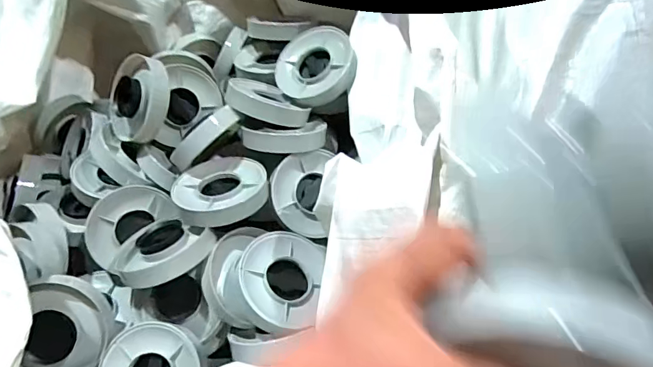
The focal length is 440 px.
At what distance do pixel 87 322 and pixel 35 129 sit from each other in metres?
0.519

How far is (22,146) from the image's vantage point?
944mm

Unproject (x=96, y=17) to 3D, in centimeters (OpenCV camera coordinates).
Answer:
(-57.7, -41.7, 111.4)

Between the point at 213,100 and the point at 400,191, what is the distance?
1.561 feet

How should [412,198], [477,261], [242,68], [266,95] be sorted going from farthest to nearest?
[242,68] > [266,95] > [412,198] > [477,261]

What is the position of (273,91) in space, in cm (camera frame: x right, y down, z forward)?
(-10.2, -17.8, 86.0)

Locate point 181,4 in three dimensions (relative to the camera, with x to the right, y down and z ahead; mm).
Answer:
(-350, -433, 1076)

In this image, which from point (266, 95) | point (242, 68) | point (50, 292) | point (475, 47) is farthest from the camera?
point (242, 68)

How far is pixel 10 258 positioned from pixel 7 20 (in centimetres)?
54.2

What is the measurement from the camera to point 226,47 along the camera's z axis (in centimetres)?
98.4

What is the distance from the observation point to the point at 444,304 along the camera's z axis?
0.222m

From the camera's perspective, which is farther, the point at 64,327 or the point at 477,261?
the point at 64,327

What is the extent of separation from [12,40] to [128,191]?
14.92 inches

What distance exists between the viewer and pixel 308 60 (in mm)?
867

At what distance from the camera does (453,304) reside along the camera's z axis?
221mm

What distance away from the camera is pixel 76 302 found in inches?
25.97

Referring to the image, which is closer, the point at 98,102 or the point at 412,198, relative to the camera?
the point at 412,198

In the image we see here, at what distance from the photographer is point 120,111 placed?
80.6 cm

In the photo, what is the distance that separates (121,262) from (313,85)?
0.447 metres

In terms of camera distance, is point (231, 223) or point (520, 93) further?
point (231, 223)

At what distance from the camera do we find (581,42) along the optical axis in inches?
22.56

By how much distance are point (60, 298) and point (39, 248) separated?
0.089 metres

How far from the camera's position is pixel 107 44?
110.2cm
